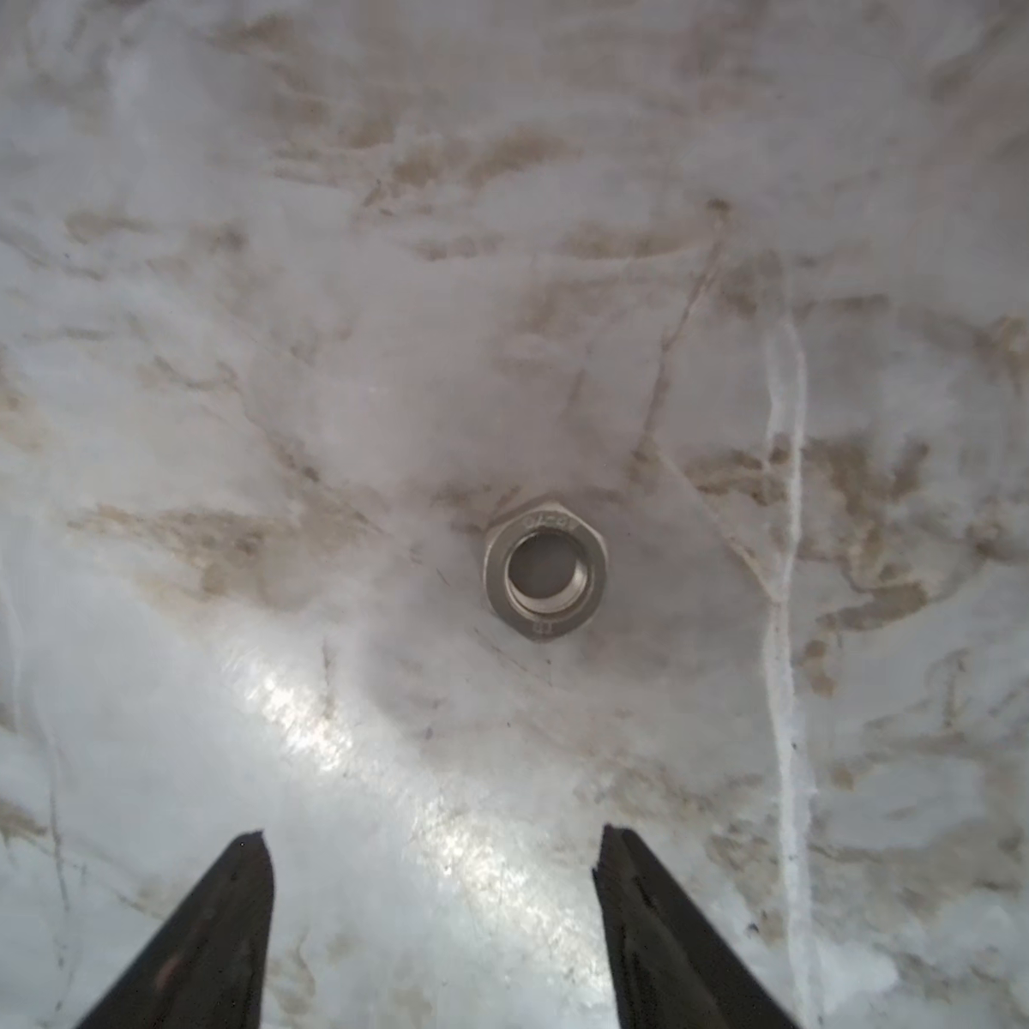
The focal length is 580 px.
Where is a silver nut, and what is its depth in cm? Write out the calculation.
Position in the image: (544, 548)
Endpoints: (489, 530), (596, 610)
Size in the image = √((596 − 489)² + (610 − 530)²) = 134 px
Actual size ≈ 2.6 cm
Depth = focal length × actual size / size in the image = 580 × 2.6 / 134 = 11.3 cm
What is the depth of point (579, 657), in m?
0.124
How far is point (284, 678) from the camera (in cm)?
13.1
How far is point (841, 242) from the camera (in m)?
0.108
